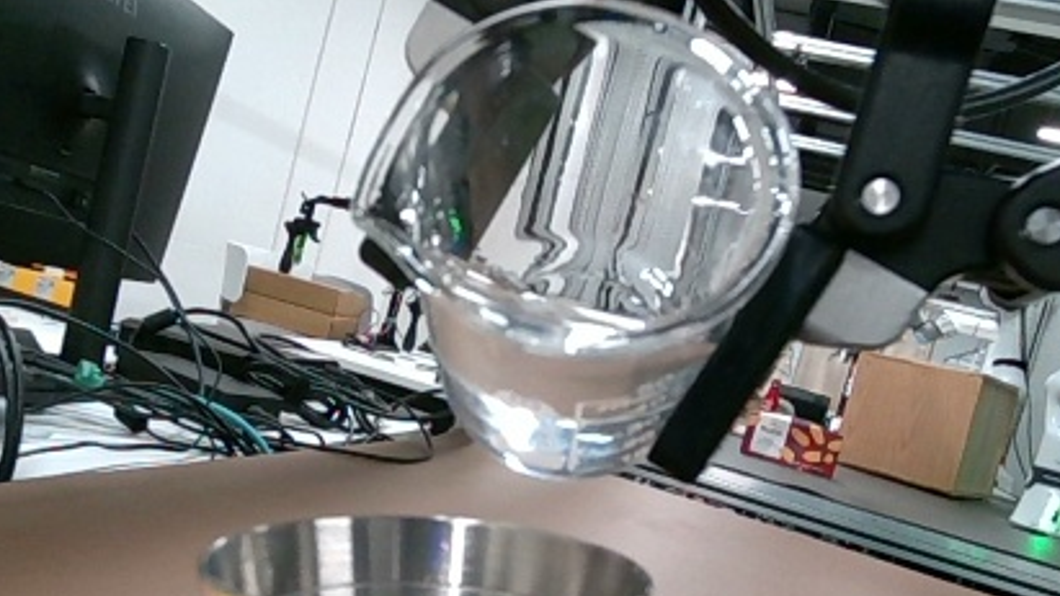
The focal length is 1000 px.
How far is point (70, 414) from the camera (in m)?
0.82
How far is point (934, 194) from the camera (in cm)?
15.9
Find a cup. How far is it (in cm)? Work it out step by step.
Pixel: (579, 179)
Edge pixels: (446, 388), (693, 28)
Size in the image = sqrt((693 - 446)^2 + (388 - 28)^2) = 437 px
True size ≈ 9.3 cm
Depth = focal length * true size / size in the image = 1000 * 9.3 / 437 = 21.3 cm
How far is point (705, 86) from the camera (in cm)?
19.3
